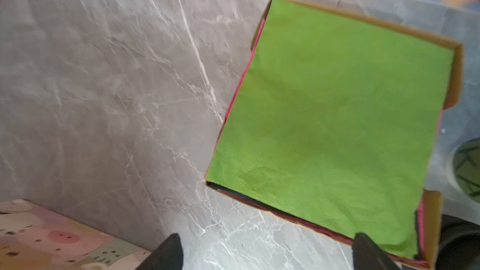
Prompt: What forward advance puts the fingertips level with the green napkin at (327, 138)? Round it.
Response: 0.13 metres

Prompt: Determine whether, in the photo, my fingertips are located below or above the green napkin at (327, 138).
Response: below

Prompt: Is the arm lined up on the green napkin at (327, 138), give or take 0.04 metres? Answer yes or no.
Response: no

